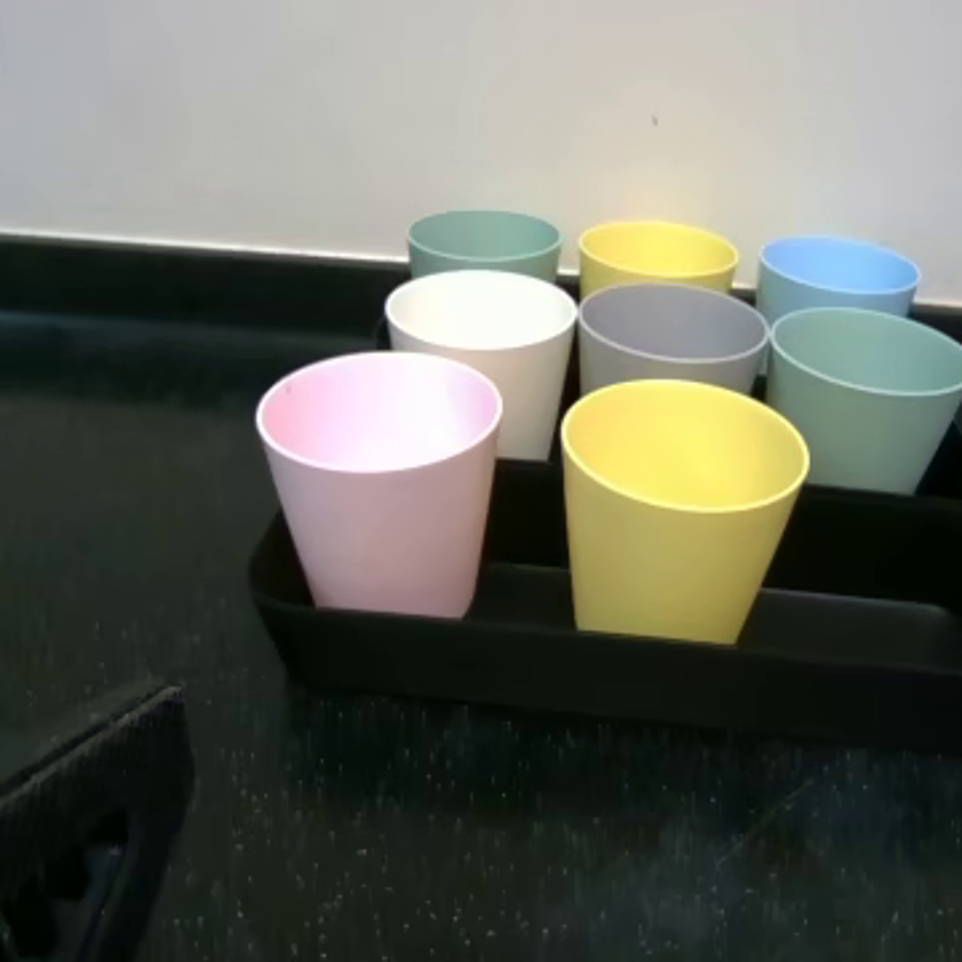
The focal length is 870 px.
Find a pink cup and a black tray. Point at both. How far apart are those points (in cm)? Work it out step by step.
Pink cup: pixel (378, 482), depth ≈ 24.6 cm
Black tray: pixel (893, 642), depth ≈ 31.8 cm
Offset in the image plane ≈ 18.4 cm
Depth offset = 31.8 − 24.6 = 7.2 cm
Distance = √(offset in the image plane² + depth offset²) = √(18.4² + 7.2²) = 19.8 cm
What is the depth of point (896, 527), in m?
0.32
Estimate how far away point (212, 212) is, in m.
0.47
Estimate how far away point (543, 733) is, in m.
0.28
